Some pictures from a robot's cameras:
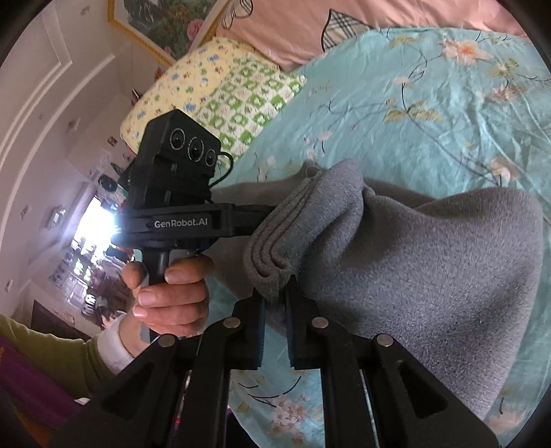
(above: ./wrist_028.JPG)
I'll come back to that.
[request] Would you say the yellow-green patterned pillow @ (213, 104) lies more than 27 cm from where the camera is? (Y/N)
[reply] Y
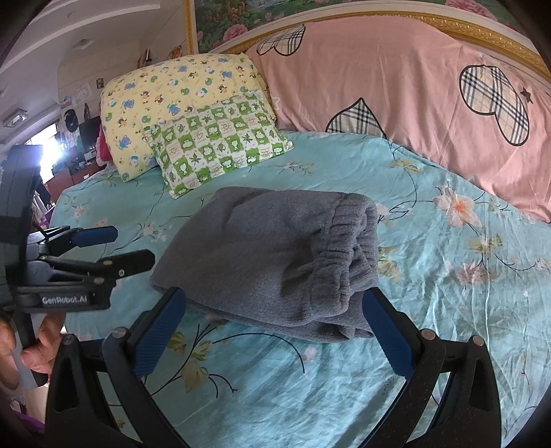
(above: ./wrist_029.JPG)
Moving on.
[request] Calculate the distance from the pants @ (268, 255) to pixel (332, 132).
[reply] about 46.9 cm
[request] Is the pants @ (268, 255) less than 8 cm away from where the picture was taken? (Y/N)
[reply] N
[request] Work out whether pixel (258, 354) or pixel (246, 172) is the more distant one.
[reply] pixel (246, 172)
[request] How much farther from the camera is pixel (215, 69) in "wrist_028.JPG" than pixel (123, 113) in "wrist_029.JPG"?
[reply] 11.9 cm
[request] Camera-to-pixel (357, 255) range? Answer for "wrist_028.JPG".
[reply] about 11.1 cm
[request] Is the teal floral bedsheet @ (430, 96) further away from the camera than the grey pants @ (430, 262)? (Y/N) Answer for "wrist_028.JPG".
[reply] Y
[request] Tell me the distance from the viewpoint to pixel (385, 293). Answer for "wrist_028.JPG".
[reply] about 9.7 cm
